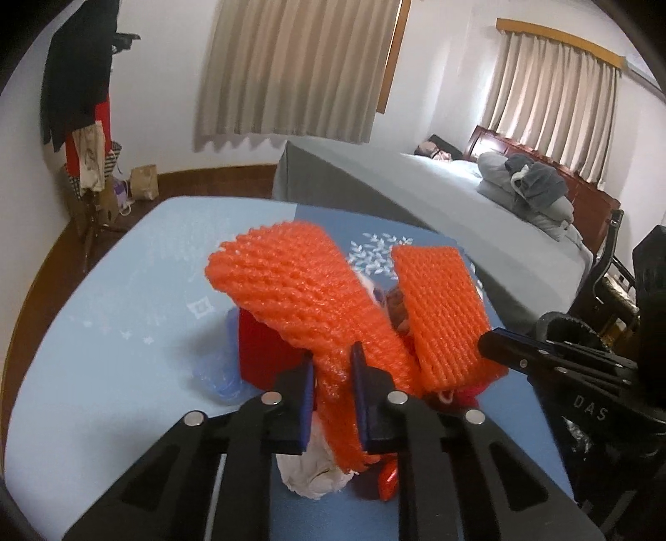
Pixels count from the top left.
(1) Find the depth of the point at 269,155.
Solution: Close to 1.9m.
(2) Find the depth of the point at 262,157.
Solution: Close to 1.9m.
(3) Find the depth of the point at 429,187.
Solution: Close to 1.1m.
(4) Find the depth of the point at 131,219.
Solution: Close to 1.3m.
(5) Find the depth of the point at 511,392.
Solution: Close to 0.2m.
